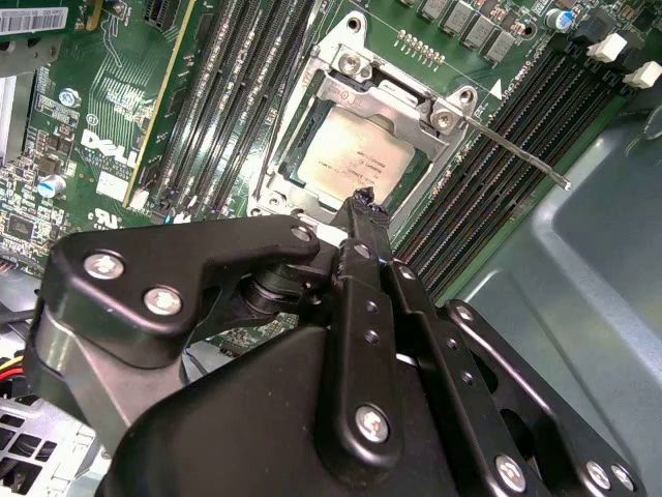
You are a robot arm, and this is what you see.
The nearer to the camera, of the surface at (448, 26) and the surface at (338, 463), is the surface at (338, 463).
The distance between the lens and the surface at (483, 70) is 16.9 cm.
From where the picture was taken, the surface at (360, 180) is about 18.6 cm away.
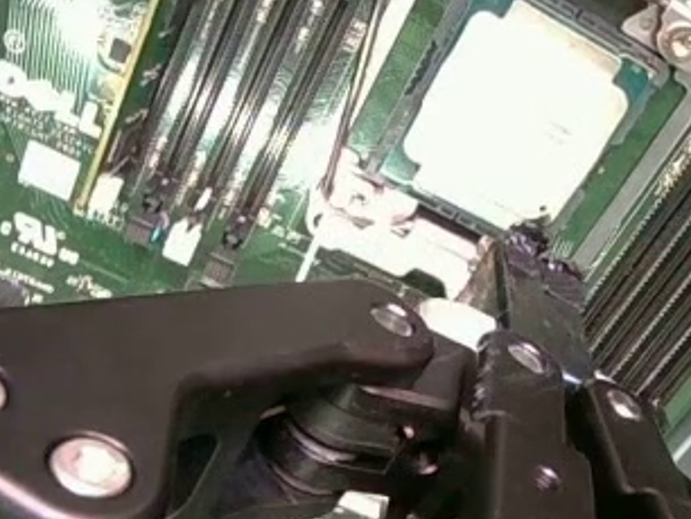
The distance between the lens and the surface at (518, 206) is 21.8 cm.
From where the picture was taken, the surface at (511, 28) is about 20.0 cm away.
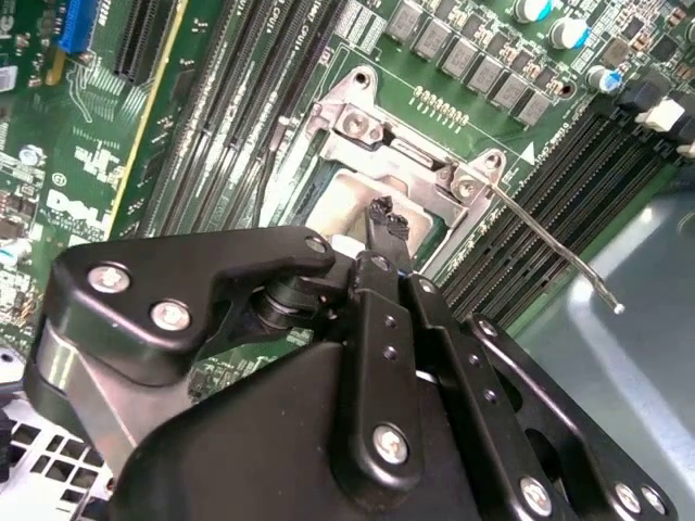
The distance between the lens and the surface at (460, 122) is 15.0 cm.
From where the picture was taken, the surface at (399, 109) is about 14.9 cm away.
